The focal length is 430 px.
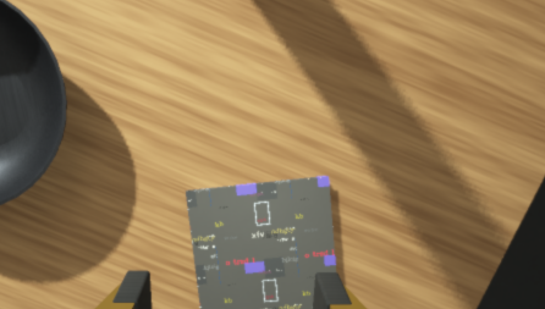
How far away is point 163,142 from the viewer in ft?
1.388

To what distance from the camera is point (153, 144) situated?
0.423 m

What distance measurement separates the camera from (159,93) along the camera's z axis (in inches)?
16.59

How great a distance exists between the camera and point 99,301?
16.74 inches

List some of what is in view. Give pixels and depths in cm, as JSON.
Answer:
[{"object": "book", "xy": [262, 276], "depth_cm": 42.2}]

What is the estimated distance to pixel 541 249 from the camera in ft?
4.119

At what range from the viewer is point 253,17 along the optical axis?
0.424 m

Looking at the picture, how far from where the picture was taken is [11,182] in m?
0.392

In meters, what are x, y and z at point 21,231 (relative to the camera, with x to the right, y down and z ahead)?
(-0.258, 0.079, 0.419)

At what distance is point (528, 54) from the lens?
438 mm
